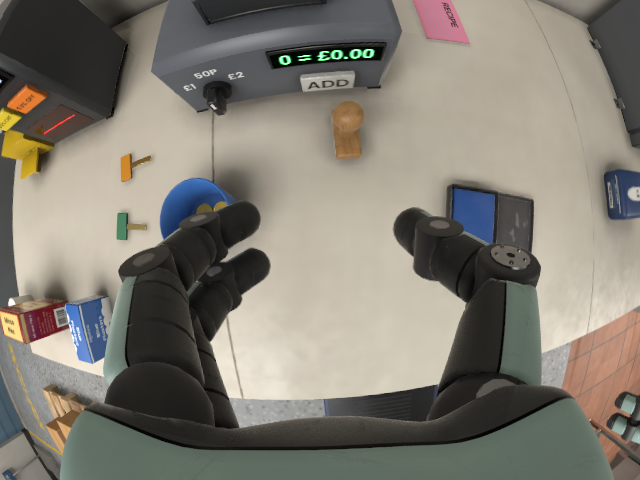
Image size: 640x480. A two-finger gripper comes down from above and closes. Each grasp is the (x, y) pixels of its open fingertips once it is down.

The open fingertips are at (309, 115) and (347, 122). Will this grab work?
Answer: No

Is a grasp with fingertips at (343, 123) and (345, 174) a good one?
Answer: No

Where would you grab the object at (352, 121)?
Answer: [[323, 119], [371, 126]]

